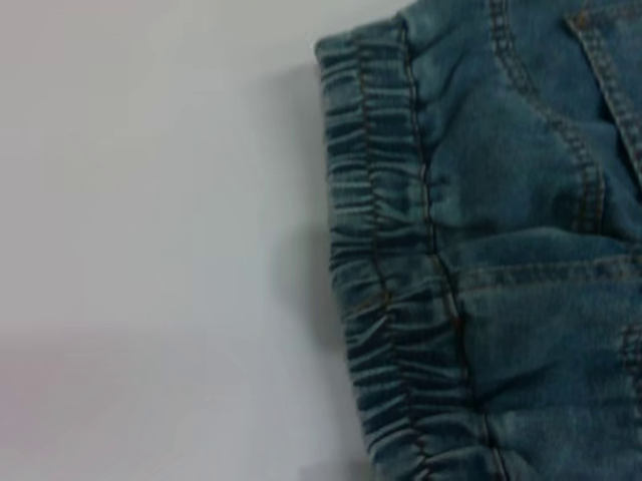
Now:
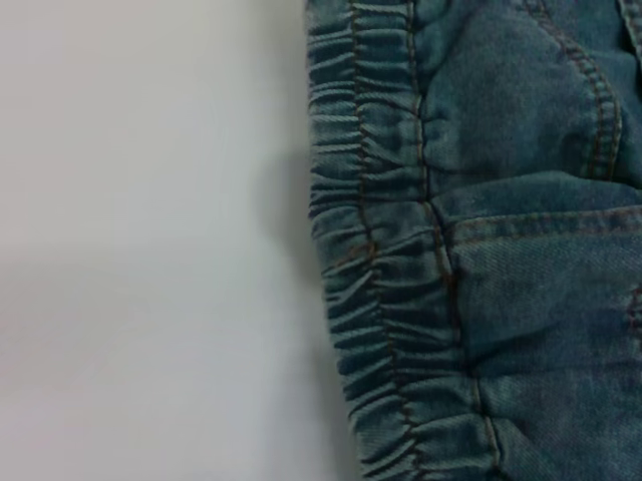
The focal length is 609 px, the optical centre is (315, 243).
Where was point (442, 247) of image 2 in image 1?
[449, 293]
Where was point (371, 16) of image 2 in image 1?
[379, 98]
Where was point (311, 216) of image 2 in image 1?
[331, 269]
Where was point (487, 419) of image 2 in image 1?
[494, 450]
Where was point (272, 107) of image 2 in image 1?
[294, 177]
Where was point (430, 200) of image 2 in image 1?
[437, 254]
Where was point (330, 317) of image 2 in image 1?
[350, 357]
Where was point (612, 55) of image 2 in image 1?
[594, 125]
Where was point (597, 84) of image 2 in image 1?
[580, 151]
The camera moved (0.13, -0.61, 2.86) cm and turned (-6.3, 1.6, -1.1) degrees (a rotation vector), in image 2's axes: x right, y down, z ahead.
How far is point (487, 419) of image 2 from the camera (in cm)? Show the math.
Match in image 1: (494, 450)
Lens distortion: small
With the camera's turn undone = (494, 450) rotated by (6.3, -1.6, 1.1) degrees = (467, 380)
Parallax in y = 380 − 419 = -39 px
Pixels from centre = 380 − 243 = 137 px
Depth = (focal length × move down − pixels from centre × move ahead) / parallax = (609 × (-0.61) − 137 × 2.86) / (-39) = (-371.49 − 391.82) / (-39) = -763.31 / (-39) = 19.6 cm
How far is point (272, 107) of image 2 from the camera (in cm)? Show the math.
Match in image 1: (294, 177)
Lens distortion: small
With the camera's turn undone = (294, 177) rotated by (6.3, -1.6, 1.1) degrees = (278, 107)
Parallax in x = 278 − 272 = 6 px, too small to triangulate
Depth ≈ 24.8 cm
